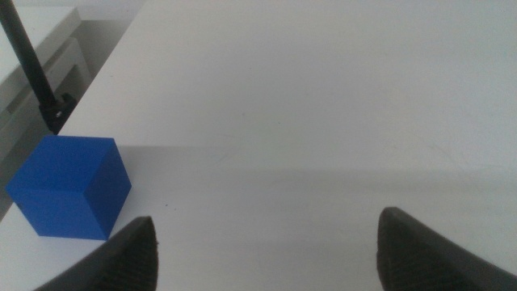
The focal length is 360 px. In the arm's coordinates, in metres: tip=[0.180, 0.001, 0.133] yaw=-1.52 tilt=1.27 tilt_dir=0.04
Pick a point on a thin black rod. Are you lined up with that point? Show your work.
Thin black rod: pixel (10, 18)
Spot straight below the gripper: below the image
Gap right in the image: about -0.245 m
Gap up in the image: about 0.295 m
Image right, in the arm's axes = (cos(yaw), sin(yaw)) = (cos(-1.52), sin(-1.52)) = (0.051, -0.999)
Image up, in the arm's axes = (-sin(yaw), cos(yaw)) = (0.999, 0.051)
Move = gap right * image right + gap up * image up = -0.245 * (0.051, -0.999) + 0.295 * (0.999, 0.051) = (0.282, 0.260) m
Target = tip + move = (0.180, 0.001) + (0.282, 0.260) = (0.462, 0.261) m
Distance to move = sqrt(0.282^2 + 0.260^2) = 0.384 m
Lined up (within 0.02 m)? 0.384 >= 0.02, so no
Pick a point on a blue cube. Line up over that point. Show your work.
Blue cube: pixel (69, 186)
Spot straight below the gripper: below the image
Gap right in the image: about -0.114 m
Gap up in the image: about 0.080 m
Image right, in the arm's axes = (cos(yaw), sin(yaw)) = (cos(-1.52), sin(-1.52)) = (0.051, -0.999)
Image up, in the arm's axes = (-sin(yaw), cos(yaw)) = (0.999, 0.051)
Move = gap right * image right + gap up * image up = -0.114 * (0.051, -0.999) + 0.080 * (0.999, 0.051) = (0.074, 0.118) m
Target = tip + move = (0.180, 0.001) + (0.074, 0.118) = (0.254, 0.119) m
Distance to move = sqrt(0.074^2 + 0.118^2) = 0.139 m
Lined up to begin with (within 0.02 m)? 0.139 >= 0.02, so no
